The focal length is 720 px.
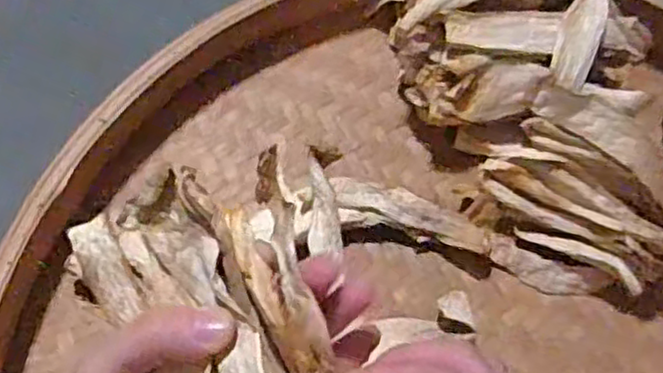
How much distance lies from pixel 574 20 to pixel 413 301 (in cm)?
19.0

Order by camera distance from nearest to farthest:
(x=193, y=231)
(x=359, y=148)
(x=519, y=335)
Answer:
(x=193, y=231), (x=519, y=335), (x=359, y=148)

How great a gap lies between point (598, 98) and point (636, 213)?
0.070m

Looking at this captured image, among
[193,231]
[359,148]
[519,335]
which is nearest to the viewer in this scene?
[193,231]

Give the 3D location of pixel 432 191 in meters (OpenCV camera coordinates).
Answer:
(0.062, 0.003, 0.450)

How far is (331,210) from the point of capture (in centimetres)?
40.7

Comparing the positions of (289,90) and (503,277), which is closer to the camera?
(503,277)

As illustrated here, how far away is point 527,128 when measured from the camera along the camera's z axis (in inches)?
17.24

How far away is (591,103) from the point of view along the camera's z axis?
433mm

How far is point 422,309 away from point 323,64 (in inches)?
6.92

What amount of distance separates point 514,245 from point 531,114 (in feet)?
0.259

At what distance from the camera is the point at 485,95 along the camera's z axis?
0.431m

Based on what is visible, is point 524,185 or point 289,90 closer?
point 524,185

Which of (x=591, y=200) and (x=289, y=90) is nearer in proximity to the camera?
(x=591, y=200)

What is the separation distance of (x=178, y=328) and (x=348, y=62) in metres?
0.275

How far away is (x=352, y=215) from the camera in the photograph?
418 millimetres

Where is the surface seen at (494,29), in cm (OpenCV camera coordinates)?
(9.4, -9.1, 42.3)

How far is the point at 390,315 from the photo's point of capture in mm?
411

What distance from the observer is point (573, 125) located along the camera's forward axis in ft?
1.434

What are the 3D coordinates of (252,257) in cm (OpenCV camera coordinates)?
(-3.1, 2.8, 27.9)

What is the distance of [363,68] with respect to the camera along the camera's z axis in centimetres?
48.3

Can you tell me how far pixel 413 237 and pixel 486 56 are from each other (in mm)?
113

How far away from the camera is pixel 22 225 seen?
1.238 ft
